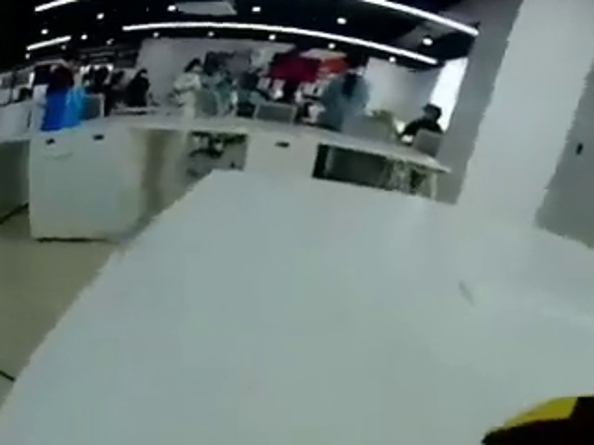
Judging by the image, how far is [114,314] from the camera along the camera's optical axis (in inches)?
13.06

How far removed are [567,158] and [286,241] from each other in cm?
327.9

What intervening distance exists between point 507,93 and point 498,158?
46.2cm

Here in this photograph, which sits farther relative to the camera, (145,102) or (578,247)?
(145,102)

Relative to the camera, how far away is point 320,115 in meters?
3.79

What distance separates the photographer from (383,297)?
0.41 m

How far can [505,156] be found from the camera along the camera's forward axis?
2354 millimetres

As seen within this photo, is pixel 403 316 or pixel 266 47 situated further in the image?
pixel 266 47

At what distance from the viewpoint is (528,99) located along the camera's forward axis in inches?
87.61

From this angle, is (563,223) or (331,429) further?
(563,223)

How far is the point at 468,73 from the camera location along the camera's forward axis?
8.705 feet

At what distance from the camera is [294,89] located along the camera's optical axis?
181.28 inches

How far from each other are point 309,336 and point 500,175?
8.179ft

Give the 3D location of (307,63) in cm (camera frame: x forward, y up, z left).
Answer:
(466.6, 200.2, -0.8)

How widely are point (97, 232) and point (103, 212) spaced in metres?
0.14

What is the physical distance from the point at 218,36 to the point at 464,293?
5.41 m

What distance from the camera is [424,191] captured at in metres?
2.67

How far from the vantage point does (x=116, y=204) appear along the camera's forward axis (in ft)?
7.82

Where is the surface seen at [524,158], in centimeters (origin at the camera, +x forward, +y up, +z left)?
(234.4, 52.4, -147.3)

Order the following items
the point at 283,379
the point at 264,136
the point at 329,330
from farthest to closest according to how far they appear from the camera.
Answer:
the point at 264,136, the point at 329,330, the point at 283,379

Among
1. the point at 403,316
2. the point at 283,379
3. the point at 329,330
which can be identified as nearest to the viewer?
the point at 283,379

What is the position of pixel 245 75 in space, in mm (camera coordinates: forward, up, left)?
(4888, 1949, 750)

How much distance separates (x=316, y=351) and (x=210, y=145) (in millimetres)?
4137
